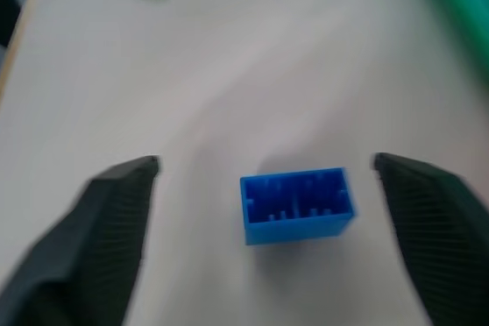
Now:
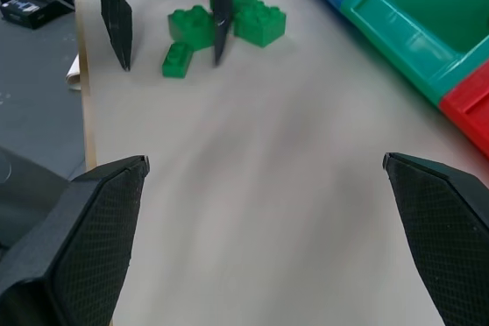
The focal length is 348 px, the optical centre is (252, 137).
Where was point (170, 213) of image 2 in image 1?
[72, 172]
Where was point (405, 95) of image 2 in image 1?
[461, 55]
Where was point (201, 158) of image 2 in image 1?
[141, 103]
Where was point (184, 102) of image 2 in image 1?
[147, 24]
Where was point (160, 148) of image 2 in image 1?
[95, 81]
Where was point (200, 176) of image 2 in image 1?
[129, 128]
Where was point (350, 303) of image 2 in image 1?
out of view
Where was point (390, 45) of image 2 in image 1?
out of view
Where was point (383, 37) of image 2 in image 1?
out of view
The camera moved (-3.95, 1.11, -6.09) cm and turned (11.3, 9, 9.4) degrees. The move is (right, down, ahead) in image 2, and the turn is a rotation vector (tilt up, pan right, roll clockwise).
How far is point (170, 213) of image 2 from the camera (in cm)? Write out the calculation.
In image 1: (72, 172)
Lens distortion: small
With the camera's turn undone = (72, 172) rotated by (-11.3, -9, -9.4) degrees = (0, 290)
Parallax in x = 0 − 170 = -170 px
Pixels from centre = 0 − 252 = -252 px
Depth = (focal length × move right − pixels from centre × move ahead) ÷ parallax = (348 × (-3.95) − (-252) × (-6.09)) ÷ (-170) = (-1374.6 − 1534.68) ÷ (-170) = -2909.28 ÷ (-170) = 17.1 cm
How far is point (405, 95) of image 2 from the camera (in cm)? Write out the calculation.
In image 1: (461, 55)
Lens distortion: small
With the camera's turn undone = (461, 55) rotated by (-11.3, -9, -9.4) degrees = (378, 103)
Parallax in x = 378 − 405 = -27 px
Pixels from centre = 378 − 252 = 126 px
Depth = (focal length × move right − pixels from centre × move ahead) ÷ parallax = (348 × (-3.95) − 126 × (-6.09)) ÷ (-27) = (-1374.6 − (-767.34)) ÷ (-27) = -607.26 ÷ (-27) = 22.5 cm
